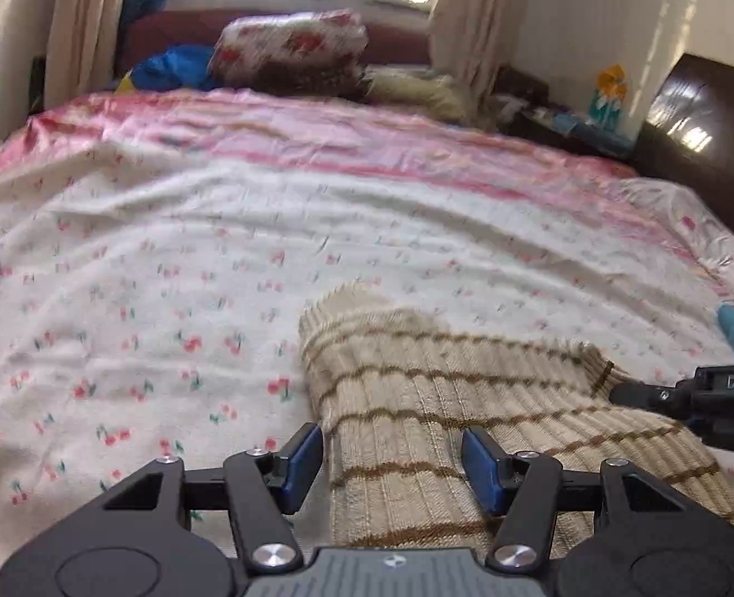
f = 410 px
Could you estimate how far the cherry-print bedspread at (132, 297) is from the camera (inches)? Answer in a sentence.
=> I'd estimate 9.9 in.
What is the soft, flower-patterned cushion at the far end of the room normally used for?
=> It is normally used for resting the head or leaning on.
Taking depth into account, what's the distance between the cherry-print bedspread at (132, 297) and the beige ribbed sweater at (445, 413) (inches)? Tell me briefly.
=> Roughly 8.7 in.
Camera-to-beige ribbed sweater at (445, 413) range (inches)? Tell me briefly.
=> 6.1 in from the camera.
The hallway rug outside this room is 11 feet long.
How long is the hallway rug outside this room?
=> The hallway rug is 11 feet long.
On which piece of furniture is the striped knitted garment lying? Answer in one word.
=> Bed
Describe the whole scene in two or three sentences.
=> A large bed covered in white fabric with a small red fruit print and a pink patterned cloth fills most of the view. A beige ribbed garment with brown stripes lies in the foreground near black gripper parts. Pillows, curtains and some dark furniture are visible in the background.
